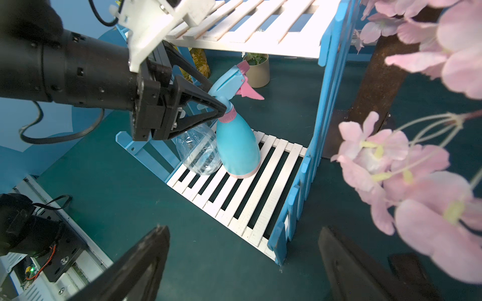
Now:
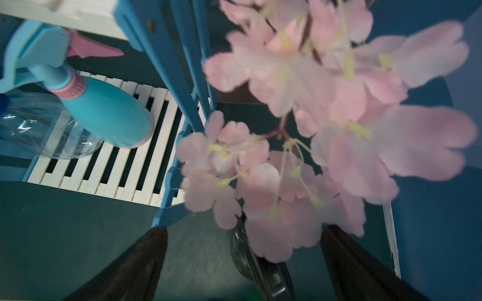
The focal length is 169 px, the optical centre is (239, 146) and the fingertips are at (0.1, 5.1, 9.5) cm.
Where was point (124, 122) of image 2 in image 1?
[244, 153]
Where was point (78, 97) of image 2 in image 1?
[228, 122]
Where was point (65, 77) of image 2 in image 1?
[229, 107]
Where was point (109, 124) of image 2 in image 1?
[235, 150]
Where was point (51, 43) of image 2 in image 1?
[234, 84]
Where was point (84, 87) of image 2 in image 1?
[233, 117]
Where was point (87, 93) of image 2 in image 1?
[234, 122]
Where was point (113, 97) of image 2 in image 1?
[245, 130]
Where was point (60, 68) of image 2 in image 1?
[229, 101]
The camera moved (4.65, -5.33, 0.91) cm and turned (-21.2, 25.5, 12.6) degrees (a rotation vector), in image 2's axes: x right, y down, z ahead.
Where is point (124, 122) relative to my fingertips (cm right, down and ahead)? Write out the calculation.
Same point in image 1: (244, 153)
Lens distortion: small
Corrected for the turn = (244, 153) rotated by (21.2, -25.5, -12.6) degrees = (156, 93)
Shift in x = 156 - 124 = 32 px
Pixels from centre = 156 - 239 = -83 px
Depth = (focal length * move right - pixels from centre * move ahead) / shift = (169 * 4.65 - (-83) * 0.91) / 32 = (785.85 - (-75.53)) / 32 = 861.38 / 32 = 26.9 cm
Right of the camera ≈ -18.3 cm
Down from the camera ≈ -3.5 cm
From the fingertips = (right, down, depth) - fingertips = (-18.3, -3.5, 26.9) - (0.1, 5.1, 9.5) = (-18.4, -8.6, 17.4) cm
Would the fingertips close on that exact spot? no
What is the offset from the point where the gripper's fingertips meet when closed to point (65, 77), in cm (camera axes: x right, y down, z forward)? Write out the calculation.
Same point in image 1: (229, 107)
Lens distortion: small
Corrected for the turn = (229, 107) rotated by (21.2, -25.5, -12.6) degrees = (114, 31)
Shift in x = 114 - 65 = 49 px
Pixels from centre = 114 - 239 = -125 px
Depth = (focal length * move right - pixels from centre * move ahead) / shift = (169 * 4.65 - (-125) * 0.91) / 49 = (785.85 - (-113.75)) / 49 = 899.6 / 49 = 18.4 cm
Right of the camera ≈ -19.1 cm
Down from the camera ≈ -7.0 cm
From the fingertips = (right, down, depth) - fingertips = (-19.1, -7.0, 18.4) - (0.1, 5.1, 9.5) = (-19.2, -12.1, 8.9) cm
Would the fingertips close on that exact spot? no
